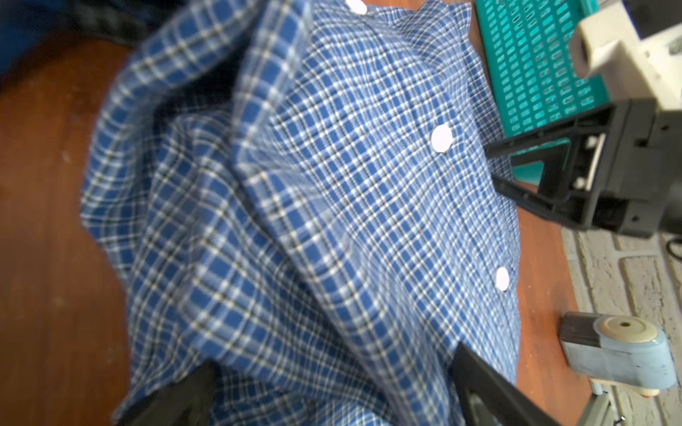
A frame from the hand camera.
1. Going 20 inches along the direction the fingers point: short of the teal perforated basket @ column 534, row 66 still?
no
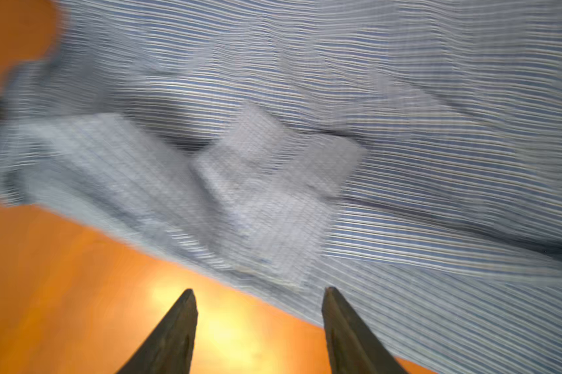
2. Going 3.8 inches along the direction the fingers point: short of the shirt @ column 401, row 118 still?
yes
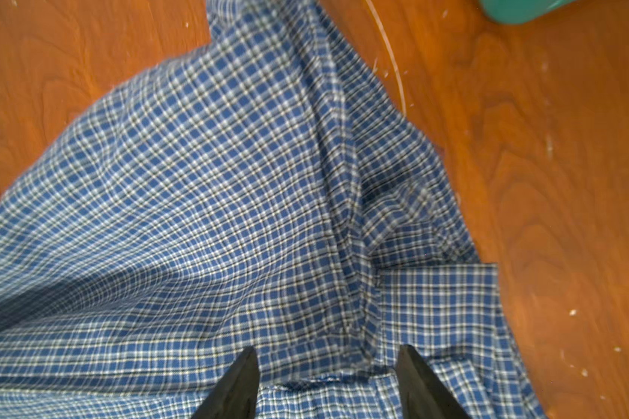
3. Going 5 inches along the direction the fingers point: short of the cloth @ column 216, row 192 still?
no
